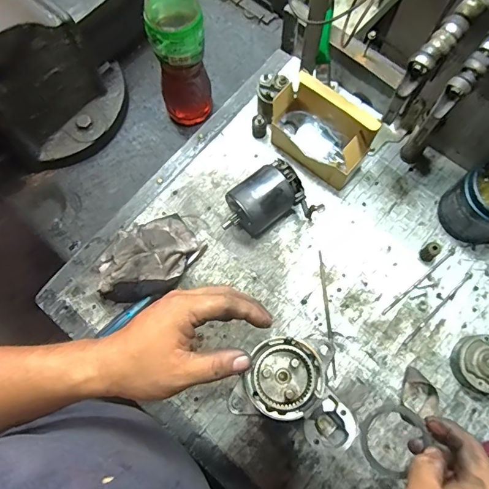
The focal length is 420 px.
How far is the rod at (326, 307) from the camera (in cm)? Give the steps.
Opposite edges: (321, 253), (332, 380)
Actual size ≈ 18.0 cm
Size in pixels = √((332 - 321)² + (380 - 253)²) = 127 px
Distance = focal length × actual size / size in pixels = 420 × 18.0 / 127 = 59.5 cm
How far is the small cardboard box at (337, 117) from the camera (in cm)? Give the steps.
Opposite edges: (273, 100), (363, 159)
Actual size ≈ 15.7 cm
Size in pixels = √((363 - 273)² + (159 - 100)²) = 108 px
Distance = focal length × actual size / size in pixels = 420 × 15.7 / 108 = 61.1 cm
